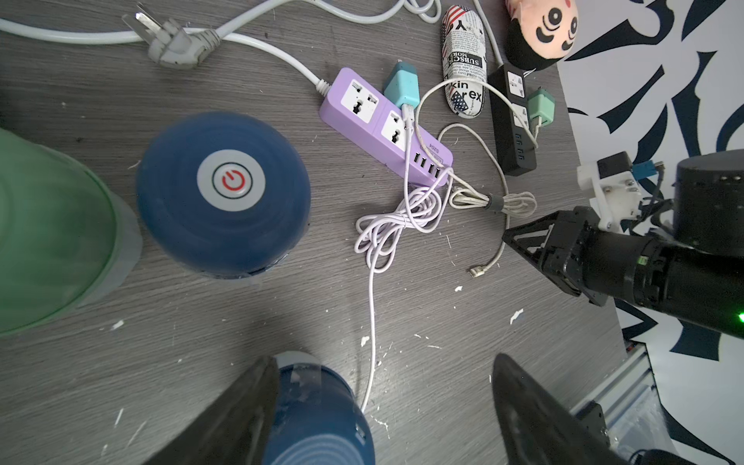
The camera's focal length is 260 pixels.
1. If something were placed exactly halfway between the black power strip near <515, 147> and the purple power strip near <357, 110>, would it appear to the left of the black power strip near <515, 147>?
yes
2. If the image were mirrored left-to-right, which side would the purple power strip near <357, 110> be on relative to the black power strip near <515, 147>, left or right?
right
